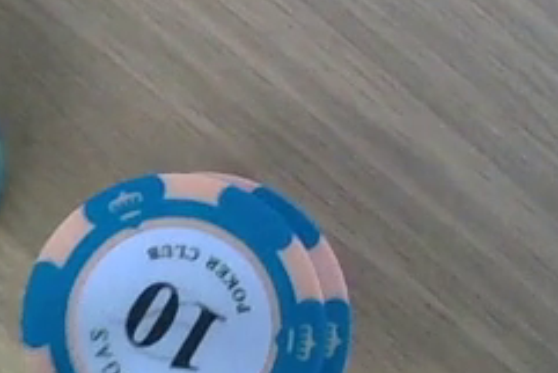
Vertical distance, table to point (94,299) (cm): 3.4
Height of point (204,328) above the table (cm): 3.4
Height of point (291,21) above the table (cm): 0.0
